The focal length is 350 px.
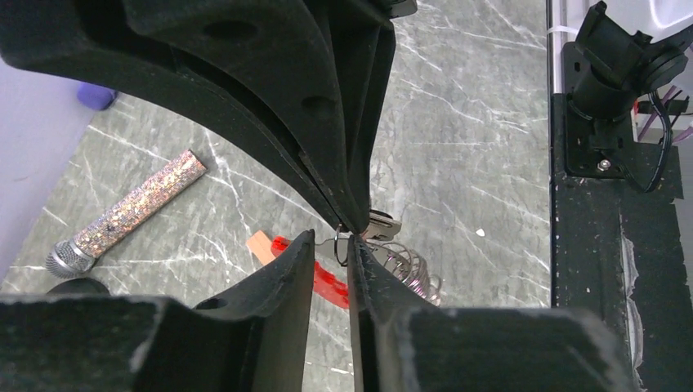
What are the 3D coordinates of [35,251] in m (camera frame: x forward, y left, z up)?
(0.505, 0.449, -0.078)

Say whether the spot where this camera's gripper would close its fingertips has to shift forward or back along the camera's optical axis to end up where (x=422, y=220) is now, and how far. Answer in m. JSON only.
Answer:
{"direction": "forward", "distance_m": 0.269}

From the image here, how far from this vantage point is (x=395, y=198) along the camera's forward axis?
0.436 m

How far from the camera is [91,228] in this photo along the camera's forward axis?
1.489 ft

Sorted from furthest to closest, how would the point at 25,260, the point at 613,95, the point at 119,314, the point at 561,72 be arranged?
the point at 25,260 > the point at 561,72 > the point at 613,95 > the point at 119,314

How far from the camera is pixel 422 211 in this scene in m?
0.423

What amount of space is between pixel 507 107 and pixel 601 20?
148 mm

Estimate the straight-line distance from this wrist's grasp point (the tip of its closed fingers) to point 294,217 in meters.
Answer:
0.307

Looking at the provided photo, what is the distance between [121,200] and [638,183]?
626mm

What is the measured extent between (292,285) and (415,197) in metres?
0.356

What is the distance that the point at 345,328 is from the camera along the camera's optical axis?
38.5cm

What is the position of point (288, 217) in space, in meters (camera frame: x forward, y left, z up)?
(0.452, 0.074, -0.025)

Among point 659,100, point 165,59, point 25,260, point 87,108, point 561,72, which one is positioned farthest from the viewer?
point 87,108

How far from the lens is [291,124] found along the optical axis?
8.8cm

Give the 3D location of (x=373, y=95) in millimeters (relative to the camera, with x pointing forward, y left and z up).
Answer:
(132, -11, 39)

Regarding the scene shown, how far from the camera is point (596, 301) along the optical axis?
34.9 cm

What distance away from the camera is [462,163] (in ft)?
1.436

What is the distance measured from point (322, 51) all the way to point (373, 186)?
0.386 metres

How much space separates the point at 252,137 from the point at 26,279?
23.27 inches

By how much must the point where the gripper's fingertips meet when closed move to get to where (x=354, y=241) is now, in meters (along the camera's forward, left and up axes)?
(-0.020, -0.009, 0.002)

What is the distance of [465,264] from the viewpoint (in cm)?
39.0

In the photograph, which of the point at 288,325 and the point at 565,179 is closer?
the point at 288,325

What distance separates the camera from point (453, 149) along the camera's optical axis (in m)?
0.448

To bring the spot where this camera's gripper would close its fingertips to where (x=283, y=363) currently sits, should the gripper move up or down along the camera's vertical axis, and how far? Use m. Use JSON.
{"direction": "down", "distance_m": 0.017}

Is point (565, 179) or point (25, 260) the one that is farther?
point (25, 260)

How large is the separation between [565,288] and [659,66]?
22.1 cm

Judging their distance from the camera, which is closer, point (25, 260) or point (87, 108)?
point (25, 260)
